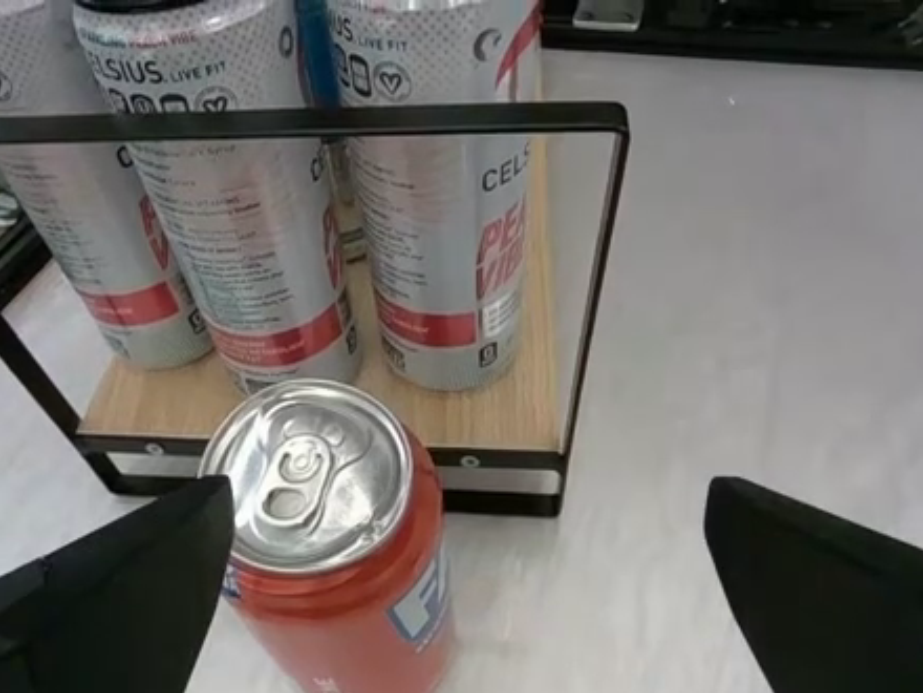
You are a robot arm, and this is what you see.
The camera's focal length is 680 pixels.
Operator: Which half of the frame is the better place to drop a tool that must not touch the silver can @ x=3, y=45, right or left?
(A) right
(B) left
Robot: A
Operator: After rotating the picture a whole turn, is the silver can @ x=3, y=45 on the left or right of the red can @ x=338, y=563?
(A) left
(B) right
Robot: A
